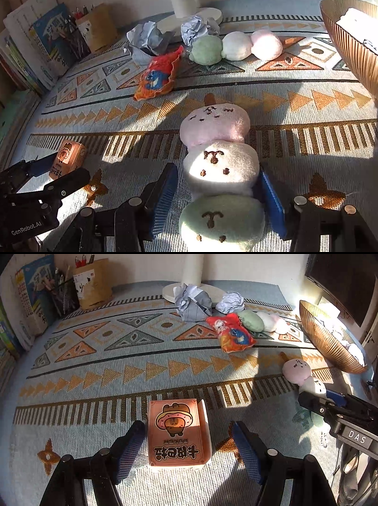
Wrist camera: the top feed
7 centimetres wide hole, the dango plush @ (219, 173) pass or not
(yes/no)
yes
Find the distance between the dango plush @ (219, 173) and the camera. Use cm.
9.7 centimetres
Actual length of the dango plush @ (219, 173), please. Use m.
0.047 metres
